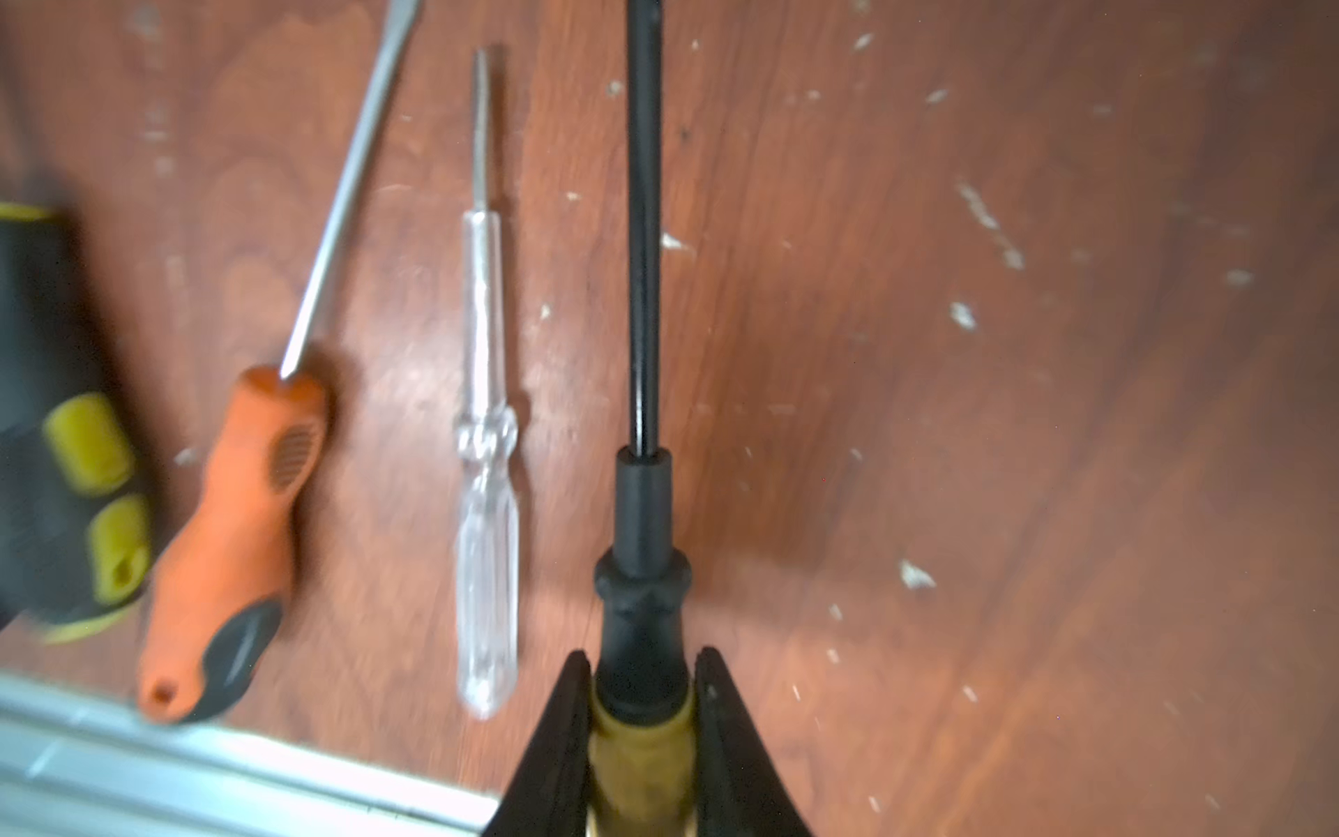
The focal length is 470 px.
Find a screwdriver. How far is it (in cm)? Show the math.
Location: (485, 423)
Edge pixels: (484, 50), (487, 717)
Size in the image = √((487 - 484)² + (717 - 50)²) = 667 px
True size ≈ 14.2 cm
Distance from the camera = focal length · true size / size in the image = 470 · 14.2 / 667 = 10.0 cm
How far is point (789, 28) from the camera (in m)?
0.08
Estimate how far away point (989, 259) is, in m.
0.09
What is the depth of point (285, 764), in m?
0.14
